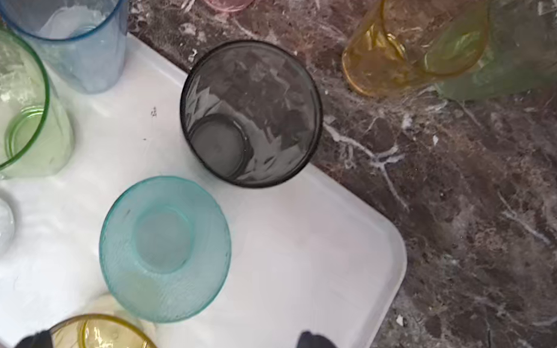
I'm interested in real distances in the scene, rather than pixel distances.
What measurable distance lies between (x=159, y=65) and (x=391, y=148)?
0.231 meters

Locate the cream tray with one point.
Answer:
[286, 250]

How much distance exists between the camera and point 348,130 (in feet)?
1.356

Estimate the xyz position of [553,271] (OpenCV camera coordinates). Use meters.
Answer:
(0.235, 0.077, 0.455)

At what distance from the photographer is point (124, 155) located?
343 mm

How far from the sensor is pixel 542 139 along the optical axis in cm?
47.0

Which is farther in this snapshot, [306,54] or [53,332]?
[306,54]

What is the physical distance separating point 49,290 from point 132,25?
0.776ft

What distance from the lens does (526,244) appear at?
0.450 m

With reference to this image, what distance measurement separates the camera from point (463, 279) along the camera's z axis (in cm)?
42.8

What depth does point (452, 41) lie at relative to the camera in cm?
38.4

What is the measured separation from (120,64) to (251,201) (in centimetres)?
16.1

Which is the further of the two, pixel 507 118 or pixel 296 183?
pixel 507 118

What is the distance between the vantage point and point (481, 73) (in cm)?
38.0

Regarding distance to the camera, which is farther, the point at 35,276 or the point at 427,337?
the point at 427,337

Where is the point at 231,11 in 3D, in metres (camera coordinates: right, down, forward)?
(-0.046, -0.149, 0.386)

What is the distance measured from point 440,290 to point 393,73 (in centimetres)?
18.9

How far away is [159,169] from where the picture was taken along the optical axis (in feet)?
1.153
